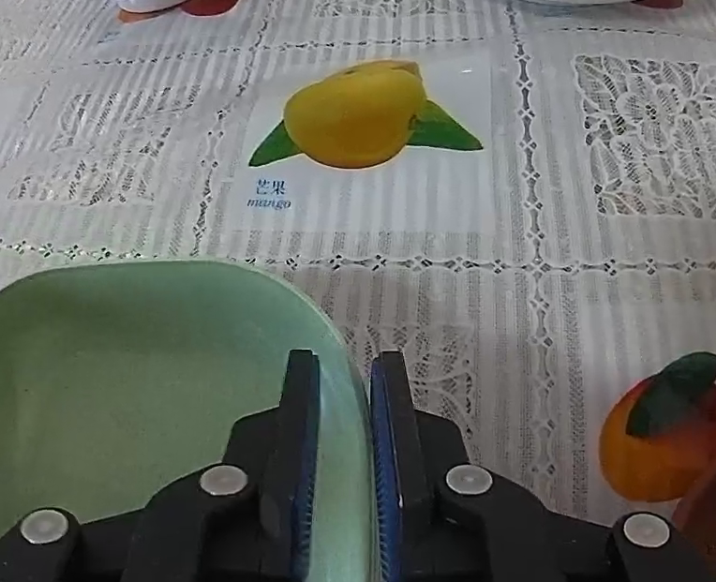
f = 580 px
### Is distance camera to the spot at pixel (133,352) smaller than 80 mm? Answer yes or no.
No.

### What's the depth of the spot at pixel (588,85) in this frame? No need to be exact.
213 mm.

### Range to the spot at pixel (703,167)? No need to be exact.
195 mm.

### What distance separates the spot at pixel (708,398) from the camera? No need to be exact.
158 mm.

